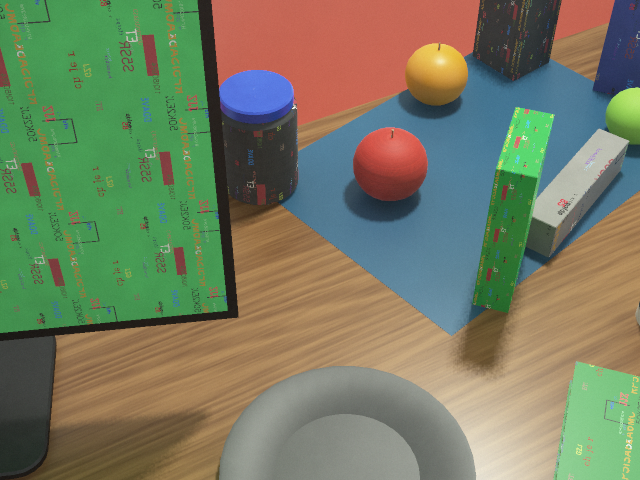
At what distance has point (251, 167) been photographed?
1.023 meters

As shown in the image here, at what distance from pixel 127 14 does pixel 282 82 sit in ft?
1.354

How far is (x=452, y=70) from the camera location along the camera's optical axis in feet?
3.784

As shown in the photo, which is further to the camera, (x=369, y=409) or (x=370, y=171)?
(x=370, y=171)

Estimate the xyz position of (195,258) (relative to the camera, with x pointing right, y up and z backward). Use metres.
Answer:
(-0.102, -0.015, -0.774)

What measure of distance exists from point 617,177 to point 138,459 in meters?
0.633

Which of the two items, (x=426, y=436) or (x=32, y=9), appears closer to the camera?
(x=32, y=9)

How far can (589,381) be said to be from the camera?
86.0cm

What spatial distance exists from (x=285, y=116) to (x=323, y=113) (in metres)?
1.724

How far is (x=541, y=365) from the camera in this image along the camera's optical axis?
2.985ft

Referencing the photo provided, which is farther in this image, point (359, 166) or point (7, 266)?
point (359, 166)

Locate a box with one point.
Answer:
(575,190)

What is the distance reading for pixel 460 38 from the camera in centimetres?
298.5

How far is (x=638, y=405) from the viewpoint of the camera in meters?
0.842

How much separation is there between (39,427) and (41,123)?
0.314 m

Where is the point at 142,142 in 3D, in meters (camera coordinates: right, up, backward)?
(-0.128, 0.070, -0.685)

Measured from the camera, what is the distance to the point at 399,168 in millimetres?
1021

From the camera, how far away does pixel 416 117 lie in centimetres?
118.5
